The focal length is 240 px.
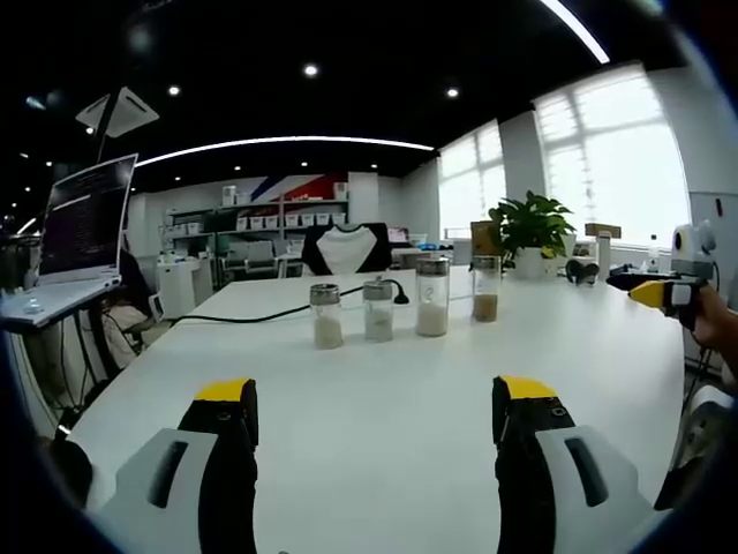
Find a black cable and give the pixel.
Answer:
(254, 320)

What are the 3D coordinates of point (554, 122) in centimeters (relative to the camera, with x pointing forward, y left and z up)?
(174.9, -197.4, 168.9)

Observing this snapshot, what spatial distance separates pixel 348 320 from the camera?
0.469m

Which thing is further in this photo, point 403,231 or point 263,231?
point 263,231

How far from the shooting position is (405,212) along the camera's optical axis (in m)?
5.639

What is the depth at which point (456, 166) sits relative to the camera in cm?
372.8

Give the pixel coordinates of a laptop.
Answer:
(88, 219)

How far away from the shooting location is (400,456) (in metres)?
0.142

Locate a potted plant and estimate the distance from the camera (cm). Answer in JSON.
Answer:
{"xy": [531, 225], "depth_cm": 81.8}

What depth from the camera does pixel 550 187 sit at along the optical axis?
2050 mm

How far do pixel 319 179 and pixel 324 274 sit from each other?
14.958 feet

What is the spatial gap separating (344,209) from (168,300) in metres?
3.880

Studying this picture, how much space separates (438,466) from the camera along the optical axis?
0.127 metres

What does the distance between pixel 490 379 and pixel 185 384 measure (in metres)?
0.360

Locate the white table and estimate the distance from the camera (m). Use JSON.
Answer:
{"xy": [382, 450], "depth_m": 0.149}

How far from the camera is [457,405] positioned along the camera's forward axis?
0.652 feet

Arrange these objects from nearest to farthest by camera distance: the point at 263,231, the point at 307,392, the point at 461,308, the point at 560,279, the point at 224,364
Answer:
the point at 307,392 → the point at 224,364 → the point at 461,308 → the point at 560,279 → the point at 263,231

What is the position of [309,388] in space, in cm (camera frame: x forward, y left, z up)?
(23.6, 7.3, -12.3)

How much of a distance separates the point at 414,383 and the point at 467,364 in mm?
81

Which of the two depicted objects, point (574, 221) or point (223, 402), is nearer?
point (223, 402)

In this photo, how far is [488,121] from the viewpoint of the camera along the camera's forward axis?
270.3cm
